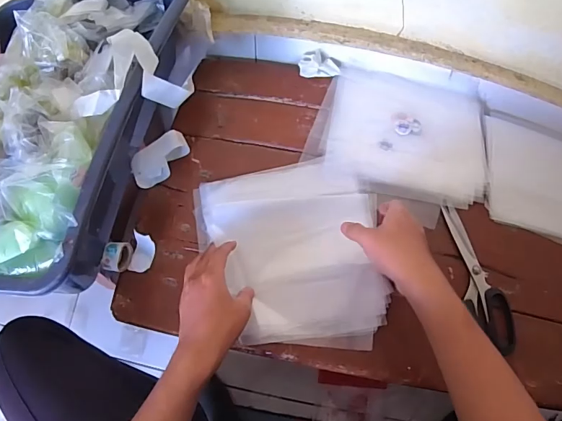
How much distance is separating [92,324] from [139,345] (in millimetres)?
122

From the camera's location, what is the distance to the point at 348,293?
0.515 meters

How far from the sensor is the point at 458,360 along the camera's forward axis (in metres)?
0.350

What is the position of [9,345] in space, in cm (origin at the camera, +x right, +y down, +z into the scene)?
(-30.0, 13.3, 40.3)

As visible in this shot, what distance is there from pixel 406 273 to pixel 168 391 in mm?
252

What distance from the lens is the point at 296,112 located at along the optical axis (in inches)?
24.89

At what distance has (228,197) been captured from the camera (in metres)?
0.569

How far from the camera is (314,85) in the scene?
0.652m

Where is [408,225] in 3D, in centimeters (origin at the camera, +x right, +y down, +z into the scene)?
(13.1, 1.2, 44.9)

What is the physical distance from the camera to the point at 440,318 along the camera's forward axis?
1.227 feet

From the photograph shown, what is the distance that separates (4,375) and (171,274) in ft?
0.786

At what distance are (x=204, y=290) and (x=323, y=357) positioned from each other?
161 mm

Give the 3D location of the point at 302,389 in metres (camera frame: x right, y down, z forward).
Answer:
(0.038, 0.314, 0.736)

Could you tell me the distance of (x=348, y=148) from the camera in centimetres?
59.8

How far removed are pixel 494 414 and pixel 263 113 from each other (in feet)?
1.610

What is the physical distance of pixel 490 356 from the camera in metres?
0.336

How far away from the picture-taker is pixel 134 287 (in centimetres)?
52.8

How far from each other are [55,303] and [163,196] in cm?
44.6
